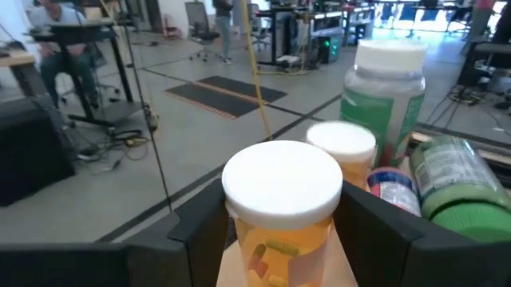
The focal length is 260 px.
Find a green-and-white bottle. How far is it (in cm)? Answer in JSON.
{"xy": [382, 86], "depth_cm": 19.4}
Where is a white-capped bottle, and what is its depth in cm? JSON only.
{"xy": [342, 147], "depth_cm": 16.2}
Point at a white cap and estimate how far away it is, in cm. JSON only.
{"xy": [281, 209], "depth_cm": 8.5}
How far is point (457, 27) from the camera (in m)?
4.64
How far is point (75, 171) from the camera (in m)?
1.94
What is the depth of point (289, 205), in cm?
8.6
